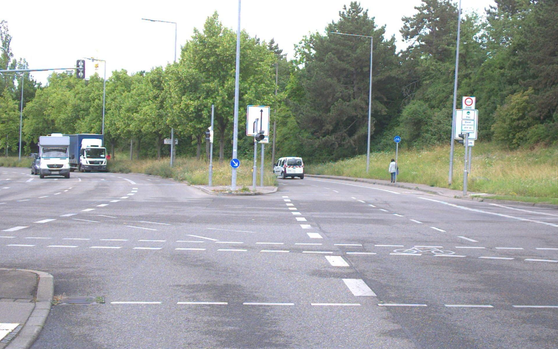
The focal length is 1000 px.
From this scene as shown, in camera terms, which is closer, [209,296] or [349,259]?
[209,296]

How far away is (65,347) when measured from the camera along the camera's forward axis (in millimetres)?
8021

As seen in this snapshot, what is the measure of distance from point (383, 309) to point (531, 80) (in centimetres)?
6495

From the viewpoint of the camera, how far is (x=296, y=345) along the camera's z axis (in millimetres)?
8158

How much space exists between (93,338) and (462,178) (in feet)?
162

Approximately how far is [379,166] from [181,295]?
226 ft

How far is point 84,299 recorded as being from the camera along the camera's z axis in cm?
1056

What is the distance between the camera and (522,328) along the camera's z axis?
910 cm

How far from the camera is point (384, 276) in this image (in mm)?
12930

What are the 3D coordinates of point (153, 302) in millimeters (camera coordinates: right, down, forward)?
(-1314, 1329, 10447)

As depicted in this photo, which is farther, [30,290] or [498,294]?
[498,294]

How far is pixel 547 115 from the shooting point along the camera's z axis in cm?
7054

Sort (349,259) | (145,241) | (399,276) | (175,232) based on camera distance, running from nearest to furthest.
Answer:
(399,276), (349,259), (145,241), (175,232)

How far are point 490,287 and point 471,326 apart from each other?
2.97 metres

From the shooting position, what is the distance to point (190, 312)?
976cm

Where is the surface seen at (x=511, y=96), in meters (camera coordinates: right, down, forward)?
(17.97, -6.00, 77.32)

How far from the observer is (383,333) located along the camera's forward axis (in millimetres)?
8787

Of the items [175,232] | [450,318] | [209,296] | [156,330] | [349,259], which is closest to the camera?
[156,330]

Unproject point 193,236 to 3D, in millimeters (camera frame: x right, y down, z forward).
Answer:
(-1666, 1195, 19526)

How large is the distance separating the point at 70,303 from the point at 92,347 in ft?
8.36

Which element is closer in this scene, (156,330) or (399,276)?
(156,330)

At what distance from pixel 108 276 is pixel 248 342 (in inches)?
178

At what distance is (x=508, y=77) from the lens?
7925cm
